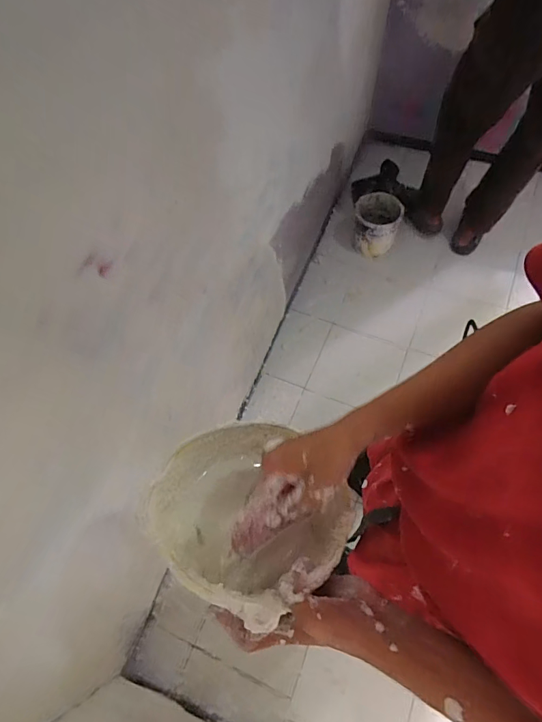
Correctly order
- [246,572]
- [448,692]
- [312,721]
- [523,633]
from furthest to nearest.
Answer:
[312,721]
[246,572]
[448,692]
[523,633]

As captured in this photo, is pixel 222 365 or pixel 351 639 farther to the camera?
pixel 222 365

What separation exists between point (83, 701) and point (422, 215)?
185.7 cm

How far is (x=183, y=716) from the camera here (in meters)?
1.016

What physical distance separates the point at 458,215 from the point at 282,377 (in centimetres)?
97.5

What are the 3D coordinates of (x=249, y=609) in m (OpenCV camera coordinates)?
(-0.018, 0.205, 0.334)

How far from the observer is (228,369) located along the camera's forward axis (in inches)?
48.64

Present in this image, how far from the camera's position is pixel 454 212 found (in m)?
1.637

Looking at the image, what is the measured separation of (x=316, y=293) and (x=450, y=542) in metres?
1.395

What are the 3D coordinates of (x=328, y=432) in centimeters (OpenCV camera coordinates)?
(5.3, 6.6, 37.5)

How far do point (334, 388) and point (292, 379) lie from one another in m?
0.158

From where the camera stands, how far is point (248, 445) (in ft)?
1.574

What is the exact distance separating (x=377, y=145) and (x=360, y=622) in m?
1.950

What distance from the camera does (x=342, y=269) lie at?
1710 millimetres

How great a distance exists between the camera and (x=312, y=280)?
5.549 feet

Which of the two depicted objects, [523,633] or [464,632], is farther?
[464,632]

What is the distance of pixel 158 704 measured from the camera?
3.333 feet

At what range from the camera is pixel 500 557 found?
0.888 ft

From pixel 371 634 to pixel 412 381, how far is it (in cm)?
21.9

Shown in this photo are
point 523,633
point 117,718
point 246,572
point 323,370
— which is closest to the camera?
point 523,633

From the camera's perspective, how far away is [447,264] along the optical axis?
1710 mm

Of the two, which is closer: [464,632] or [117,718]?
[464,632]

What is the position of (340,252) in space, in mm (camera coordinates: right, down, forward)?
(300, -466, 1735)
